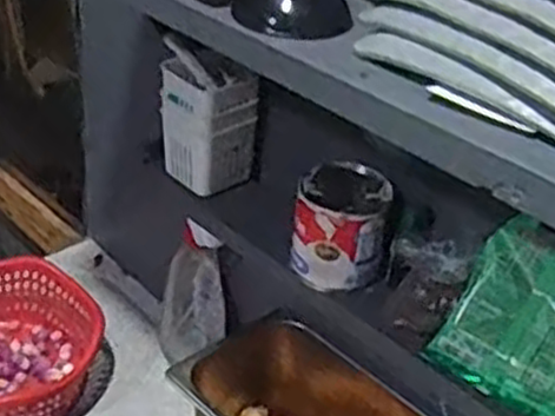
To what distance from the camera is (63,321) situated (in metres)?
1.01

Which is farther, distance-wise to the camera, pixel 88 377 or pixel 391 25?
pixel 88 377

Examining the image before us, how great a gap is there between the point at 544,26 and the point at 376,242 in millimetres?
321

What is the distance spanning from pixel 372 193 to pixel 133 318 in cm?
45.7

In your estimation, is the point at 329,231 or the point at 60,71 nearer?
the point at 329,231

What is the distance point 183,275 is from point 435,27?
571 millimetres

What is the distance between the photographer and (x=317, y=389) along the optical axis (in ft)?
2.84

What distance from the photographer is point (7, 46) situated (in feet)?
4.90

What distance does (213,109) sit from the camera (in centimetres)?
76.0

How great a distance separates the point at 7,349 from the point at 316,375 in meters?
0.36

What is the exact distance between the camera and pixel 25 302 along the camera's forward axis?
1.01m

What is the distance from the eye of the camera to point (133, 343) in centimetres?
100.7

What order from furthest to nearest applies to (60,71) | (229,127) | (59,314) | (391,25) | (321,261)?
(60,71) → (59,314) → (229,127) → (321,261) → (391,25)

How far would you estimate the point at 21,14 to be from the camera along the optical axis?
1.49 m

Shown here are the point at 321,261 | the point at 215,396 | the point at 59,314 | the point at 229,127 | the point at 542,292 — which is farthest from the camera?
the point at 59,314

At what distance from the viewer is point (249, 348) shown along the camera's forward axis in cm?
87.3

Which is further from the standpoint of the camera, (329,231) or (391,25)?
(329,231)

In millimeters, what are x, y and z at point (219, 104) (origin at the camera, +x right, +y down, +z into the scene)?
(-51, -92, 761)

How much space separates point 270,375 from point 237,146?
9.36 inches

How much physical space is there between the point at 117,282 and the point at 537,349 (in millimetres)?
654

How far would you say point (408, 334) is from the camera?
67.0 centimetres

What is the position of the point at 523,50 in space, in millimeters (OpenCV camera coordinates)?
(110, -71, 396)

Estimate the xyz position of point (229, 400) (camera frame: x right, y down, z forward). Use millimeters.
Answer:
(-50, 197, 880)
